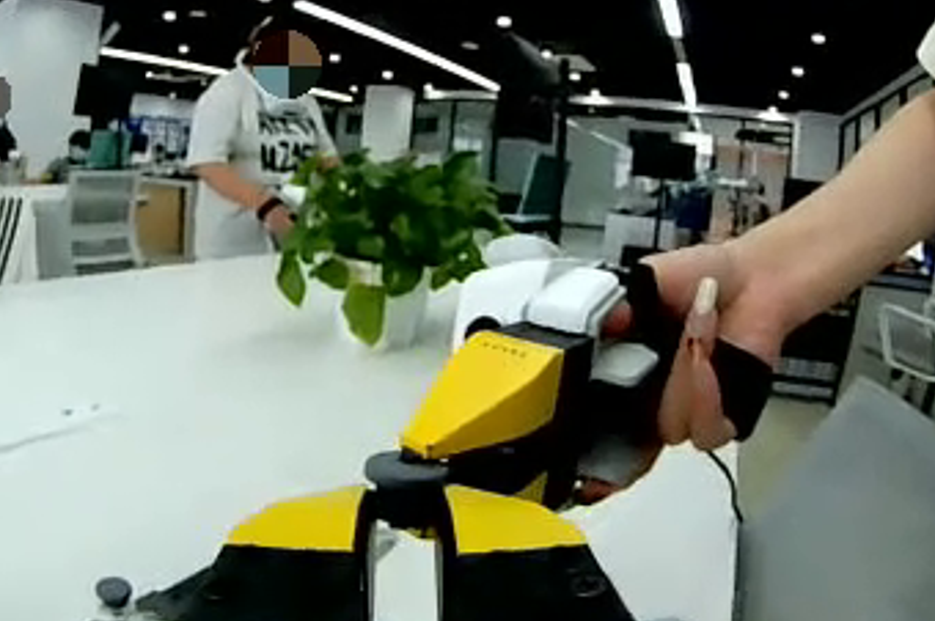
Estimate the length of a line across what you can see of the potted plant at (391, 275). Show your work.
Real size ≈ 25.6 cm
Edge pixels: (391, 163), (391, 344)
Size in pixels = 344 − 163 = 181 px
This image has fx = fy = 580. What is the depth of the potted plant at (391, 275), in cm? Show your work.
Depth = focal length × real size / size in pixels = 580 × 25.6 / 181 = 82.0 cm
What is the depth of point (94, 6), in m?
4.385
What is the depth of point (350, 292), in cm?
79.5
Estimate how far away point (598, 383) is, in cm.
16.3
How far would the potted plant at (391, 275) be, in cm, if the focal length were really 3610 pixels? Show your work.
Depth = focal length × real size / size in pixels = 3610 × 25.6 / 181 = 510.6 cm
